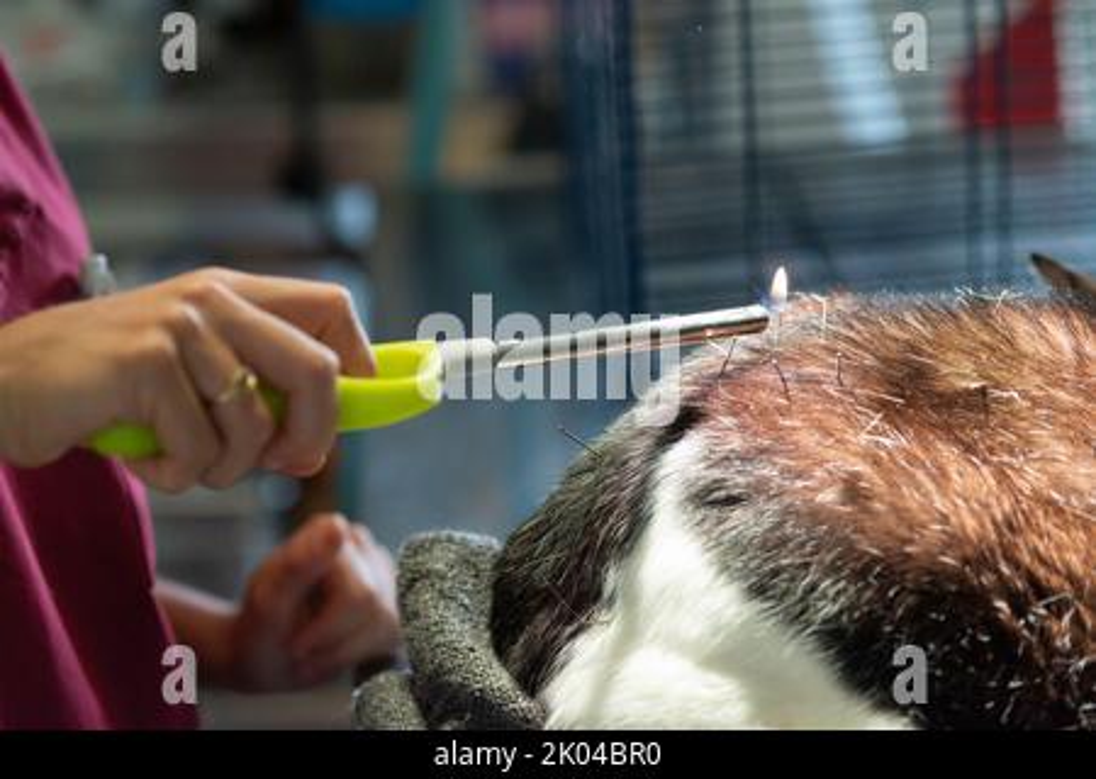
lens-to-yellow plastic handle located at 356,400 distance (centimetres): 113
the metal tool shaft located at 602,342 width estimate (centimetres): 1
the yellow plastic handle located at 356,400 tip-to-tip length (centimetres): 13
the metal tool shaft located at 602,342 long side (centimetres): 12
